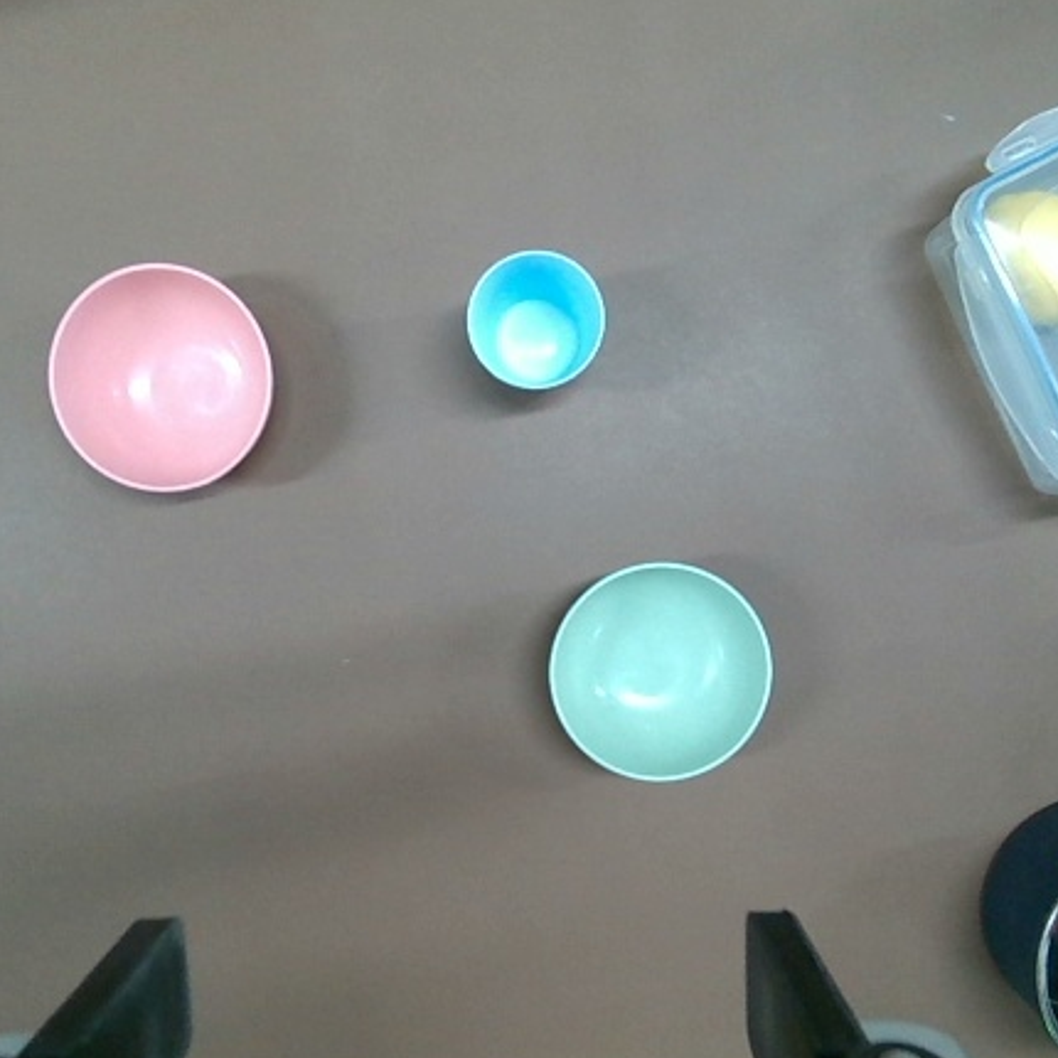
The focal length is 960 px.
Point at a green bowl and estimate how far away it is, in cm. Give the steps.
Position in the image: (660, 663)
Endpoints: (549, 672), (771, 672)
Size in the image = 771 − 549 = 222 px
Physical size ≈ 14.0 cm
Distance from the camera = focal length × physical size ÷ size in the image = 960 × 14.0 ÷ 222 = 60.5 cm
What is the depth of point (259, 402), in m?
0.596
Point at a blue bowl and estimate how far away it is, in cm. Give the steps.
Position in the image: (535, 311)
Endpoints: (536, 252), (536, 389)
Size in the image = 389 − 252 = 137 px
Physical size ≈ 8.8 cm
Distance from the camera = focal length × physical size ÷ size in the image = 960 × 8.8 ÷ 137 = 61.7 cm
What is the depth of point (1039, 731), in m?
0.637
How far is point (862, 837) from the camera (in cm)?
64.6
